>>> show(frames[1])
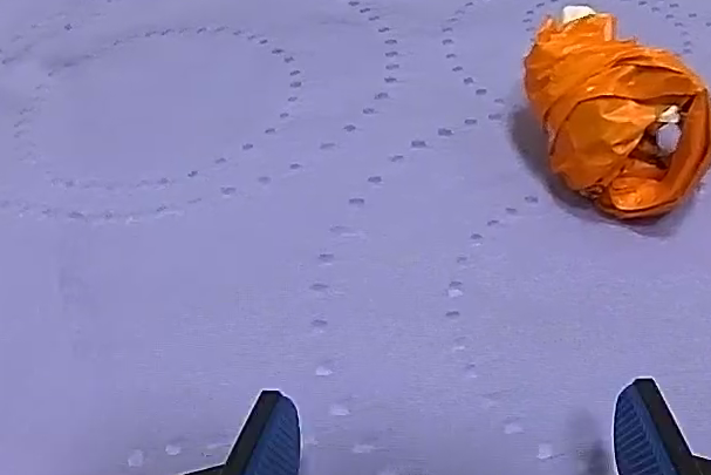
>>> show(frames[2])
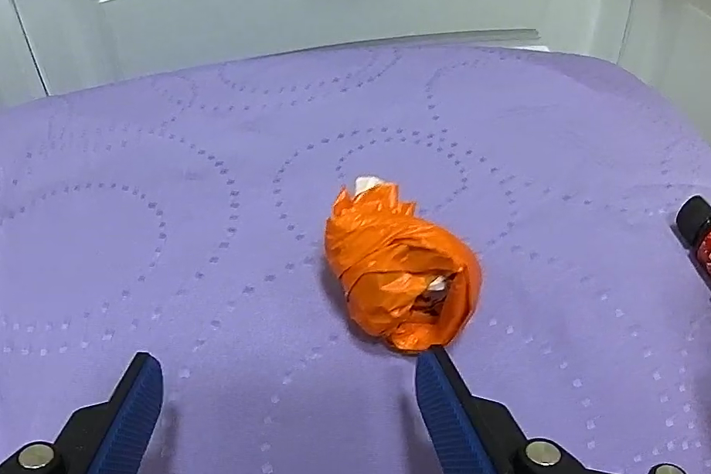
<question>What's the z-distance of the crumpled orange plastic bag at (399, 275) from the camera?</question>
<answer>About 0.13m from the camera.</answer>
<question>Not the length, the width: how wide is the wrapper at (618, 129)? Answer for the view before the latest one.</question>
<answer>Roughly 0.05m.</answer>
